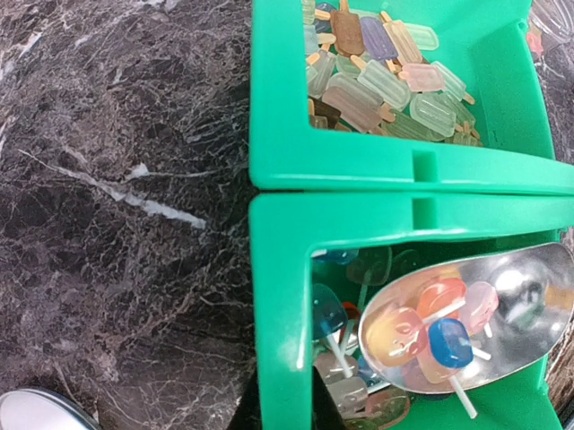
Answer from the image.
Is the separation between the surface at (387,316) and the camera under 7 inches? Yes
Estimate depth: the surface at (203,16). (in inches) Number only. 5.7
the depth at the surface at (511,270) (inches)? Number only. 3.9
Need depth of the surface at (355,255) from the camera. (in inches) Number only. 5.0
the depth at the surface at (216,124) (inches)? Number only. 5.7
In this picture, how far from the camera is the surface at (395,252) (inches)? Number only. 5.3
